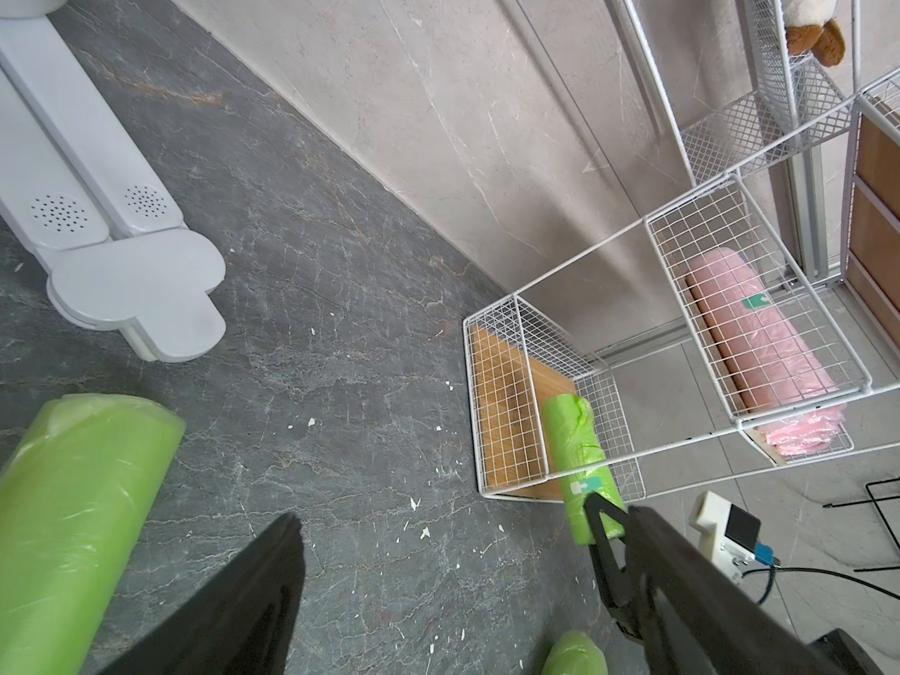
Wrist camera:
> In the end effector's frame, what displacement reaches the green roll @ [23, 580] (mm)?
155 to the left, 47 down and 18 forward
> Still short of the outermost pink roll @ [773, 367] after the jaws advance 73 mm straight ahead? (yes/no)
yes
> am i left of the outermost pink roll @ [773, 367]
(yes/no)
yes
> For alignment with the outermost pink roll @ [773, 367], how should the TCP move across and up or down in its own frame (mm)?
222 to the right and 62 down
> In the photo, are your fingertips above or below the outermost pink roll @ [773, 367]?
below
